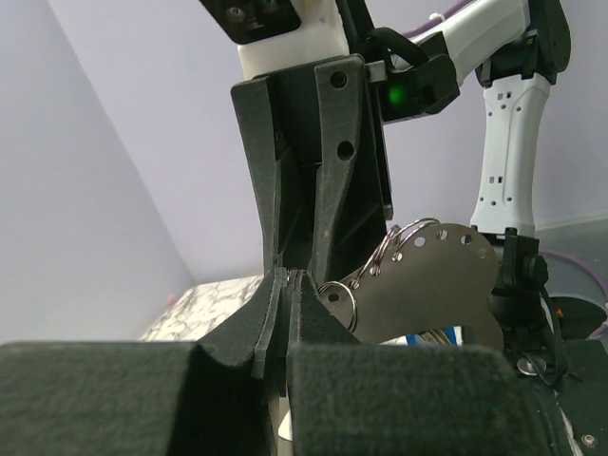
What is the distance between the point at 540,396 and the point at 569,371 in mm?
51

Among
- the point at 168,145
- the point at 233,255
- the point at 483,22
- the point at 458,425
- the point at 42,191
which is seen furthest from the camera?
the point at 233,255

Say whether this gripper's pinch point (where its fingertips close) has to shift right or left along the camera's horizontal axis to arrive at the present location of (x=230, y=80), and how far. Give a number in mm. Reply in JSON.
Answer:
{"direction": "left", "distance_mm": 156}

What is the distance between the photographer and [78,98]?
0.83 meters

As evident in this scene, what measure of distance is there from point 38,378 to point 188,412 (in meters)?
0.01

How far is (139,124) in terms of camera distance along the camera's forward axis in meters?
0.90

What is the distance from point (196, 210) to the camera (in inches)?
38.26

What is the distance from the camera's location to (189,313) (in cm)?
90.1

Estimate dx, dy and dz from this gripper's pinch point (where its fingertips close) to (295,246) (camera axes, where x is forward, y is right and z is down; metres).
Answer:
(0.039, 0.001, -0.012)

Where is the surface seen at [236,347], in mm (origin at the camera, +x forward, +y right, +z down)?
(77, -15, 24)

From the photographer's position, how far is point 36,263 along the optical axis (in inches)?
27.69

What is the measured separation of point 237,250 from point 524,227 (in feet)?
2.33

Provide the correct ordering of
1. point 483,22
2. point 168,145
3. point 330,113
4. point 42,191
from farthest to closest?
1. point 168,145
2. point 42,191
3. point 483,22
4. point 330,113

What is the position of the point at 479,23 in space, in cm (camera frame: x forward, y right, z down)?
(36.3, 16.9, -20.6)

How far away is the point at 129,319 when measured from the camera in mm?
869

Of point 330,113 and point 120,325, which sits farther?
point 120,325

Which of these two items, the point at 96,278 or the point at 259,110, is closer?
the point at 259,110

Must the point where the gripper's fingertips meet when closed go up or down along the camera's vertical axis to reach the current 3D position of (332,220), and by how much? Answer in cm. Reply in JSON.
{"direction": "up", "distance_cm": 2.4}

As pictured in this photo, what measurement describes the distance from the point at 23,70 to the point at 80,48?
0.15 m

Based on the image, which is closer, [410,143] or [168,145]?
[410,143]

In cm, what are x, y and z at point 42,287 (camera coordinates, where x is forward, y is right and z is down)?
(70.6, -50.8, 10.5)

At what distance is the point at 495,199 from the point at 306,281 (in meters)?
0.40

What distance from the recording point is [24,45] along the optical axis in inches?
29.18

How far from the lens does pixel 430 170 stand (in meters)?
0.75

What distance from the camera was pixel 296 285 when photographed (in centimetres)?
12.9

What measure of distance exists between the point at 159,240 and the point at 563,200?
0.93 m

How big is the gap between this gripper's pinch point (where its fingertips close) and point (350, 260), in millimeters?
52
